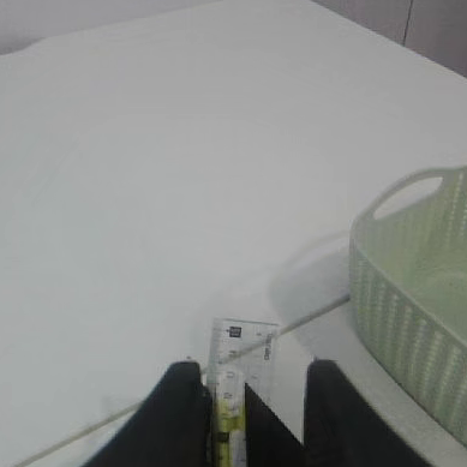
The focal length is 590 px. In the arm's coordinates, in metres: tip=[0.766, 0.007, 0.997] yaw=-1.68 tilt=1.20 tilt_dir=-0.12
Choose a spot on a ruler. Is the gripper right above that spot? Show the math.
Ruler: pixel (244, 343)
Spot straight below the gripper: below the picture
Gap right in the picture ~ 0.001 m
Gap up in the picture ~ 0.096 m
Picture right, in the arm's axes = (cos(yaw), sin(yaw)) = (cos(-1.68), sin(-1.68)) = (-0.109, -0.994)
Picture up, in the arm's axes = (-sin(yaw), cos(yaw)) = (0.994, -0.109)
Move = gap right * picture right + gap up * picture up = 0.001 * (-0.109, -0.994) + 0.096 * (0.994, -0.109) = (0.095, -0.011) m
New position = tip + move = (0.766, 0.007) + (0.095, -0.011) = (0.861, -0.004) m
Distance to move = sqrt(0.095**2 + (-0.011)**2) = 0.096 m
Lined up (within 0.02 m)? 0.096 >= 0.02, so no
